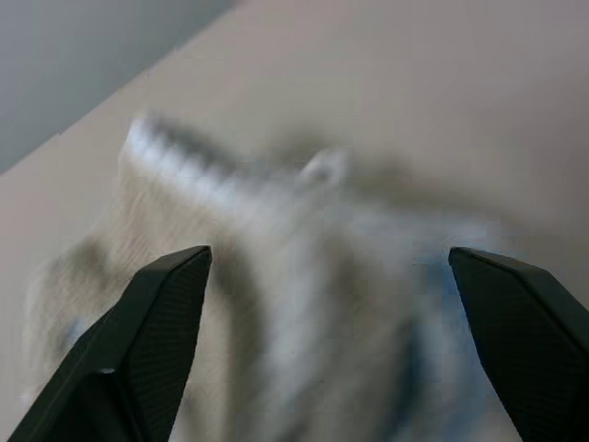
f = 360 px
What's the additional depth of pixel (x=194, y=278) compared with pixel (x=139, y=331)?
2.6 cm
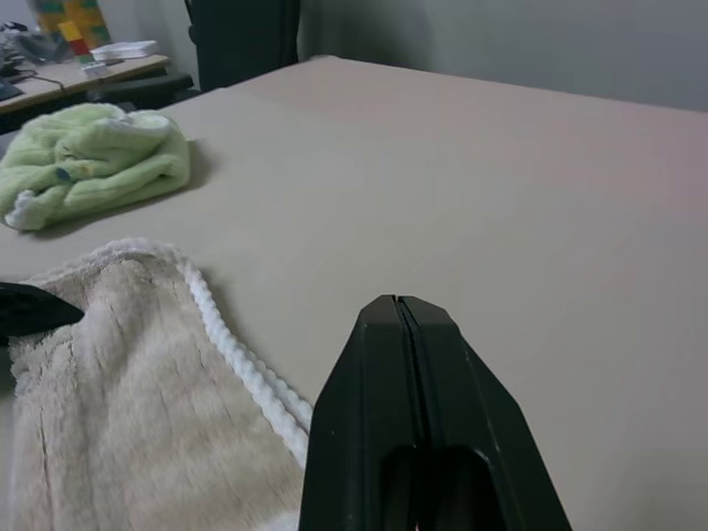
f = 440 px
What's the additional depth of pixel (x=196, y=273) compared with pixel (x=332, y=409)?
19.9 cm
